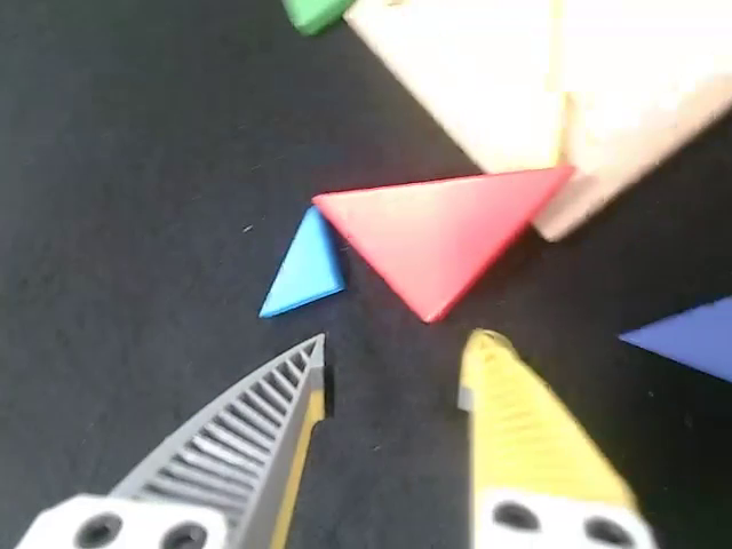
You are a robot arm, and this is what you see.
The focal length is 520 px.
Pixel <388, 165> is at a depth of 19.9 centimeters.
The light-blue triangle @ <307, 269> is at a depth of 19.7 centimeters.
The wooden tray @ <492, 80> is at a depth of 18.4 centimeters.
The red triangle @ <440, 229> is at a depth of 17.5 centimeters.
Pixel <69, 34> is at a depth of 28.4 centimeters.
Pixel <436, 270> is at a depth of 17.5 centimeters.
